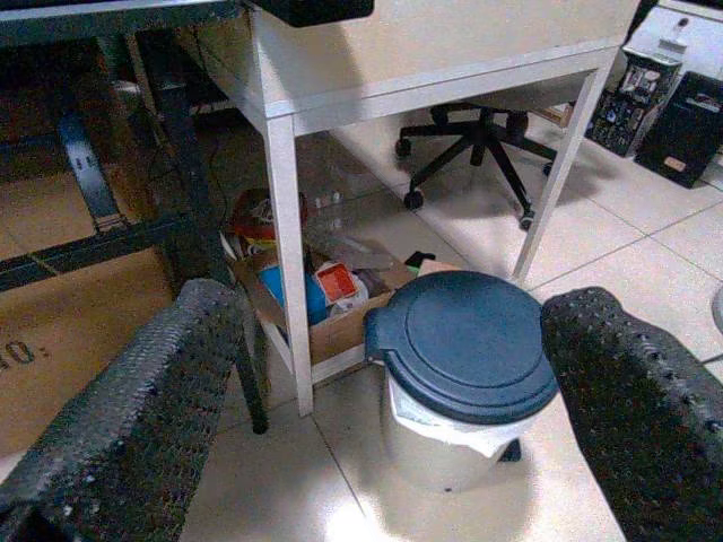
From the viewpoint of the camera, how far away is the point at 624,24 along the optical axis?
28.06 inches

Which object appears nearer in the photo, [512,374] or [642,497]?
[642,497]

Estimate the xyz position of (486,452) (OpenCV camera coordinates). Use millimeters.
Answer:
(175, 253, 619)

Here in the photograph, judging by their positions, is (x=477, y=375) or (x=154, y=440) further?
(x=477, y=375)

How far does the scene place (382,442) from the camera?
0.87m

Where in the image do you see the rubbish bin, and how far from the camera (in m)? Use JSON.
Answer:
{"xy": [459, 379], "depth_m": 0.576}

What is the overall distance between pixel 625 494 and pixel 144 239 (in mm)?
535

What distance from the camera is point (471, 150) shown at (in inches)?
63.62

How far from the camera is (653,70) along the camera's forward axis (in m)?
1.46

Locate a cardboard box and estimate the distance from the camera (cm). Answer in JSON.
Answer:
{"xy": [327, 322], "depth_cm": 87.2}

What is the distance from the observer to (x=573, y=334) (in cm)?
9.0

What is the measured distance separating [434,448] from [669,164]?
1.41 meters

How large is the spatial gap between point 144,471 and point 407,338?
581 mm

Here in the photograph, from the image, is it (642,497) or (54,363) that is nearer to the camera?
(642,497)

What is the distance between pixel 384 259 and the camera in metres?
0.98

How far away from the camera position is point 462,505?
791mm

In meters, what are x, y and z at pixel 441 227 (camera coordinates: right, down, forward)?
(0.244, -0.109, 1.330)

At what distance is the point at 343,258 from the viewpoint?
94.8cm

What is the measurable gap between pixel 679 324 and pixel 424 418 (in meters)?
0.82
